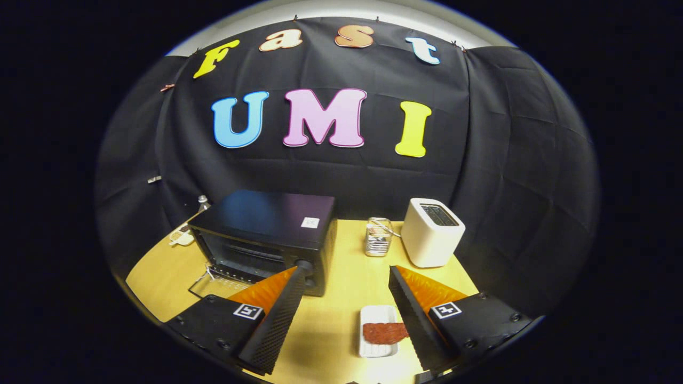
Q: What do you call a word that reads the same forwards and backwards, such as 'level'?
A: A word that reads the same in both directions is called a palindrome.
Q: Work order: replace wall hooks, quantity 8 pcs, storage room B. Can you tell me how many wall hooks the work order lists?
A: The work order lists 8 pcs of wall hooks.
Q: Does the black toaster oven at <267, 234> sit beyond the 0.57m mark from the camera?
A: No
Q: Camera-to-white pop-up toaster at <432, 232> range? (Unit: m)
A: 0.401m
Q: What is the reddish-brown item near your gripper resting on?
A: A small white tray
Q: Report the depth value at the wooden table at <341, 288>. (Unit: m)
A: 0.376m
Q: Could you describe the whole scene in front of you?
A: I see a light wooden table with a few kitchen appliances and a small dish on it, and my two gripper fingers reach in from the bottom. Behind the table hangs a black cloth decorated with large colourful letters. The view is a round fisheye image with dark corners.
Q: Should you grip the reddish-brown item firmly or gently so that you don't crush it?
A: Gently
